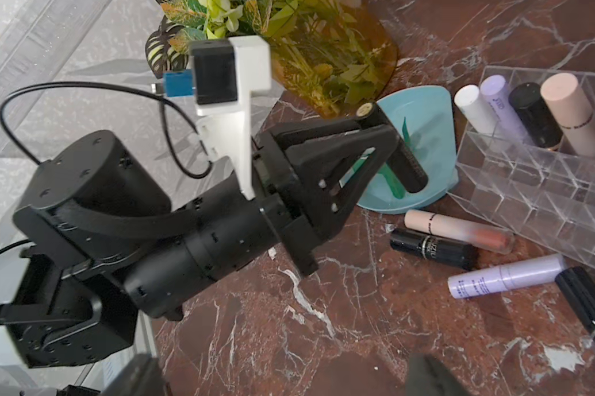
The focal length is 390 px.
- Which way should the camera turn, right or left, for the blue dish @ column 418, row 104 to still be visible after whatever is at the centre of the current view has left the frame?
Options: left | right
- right
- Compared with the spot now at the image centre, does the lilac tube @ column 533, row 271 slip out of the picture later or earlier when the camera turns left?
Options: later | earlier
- earlier
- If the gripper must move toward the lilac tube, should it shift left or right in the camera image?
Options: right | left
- right
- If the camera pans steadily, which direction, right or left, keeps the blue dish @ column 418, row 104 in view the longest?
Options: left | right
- right
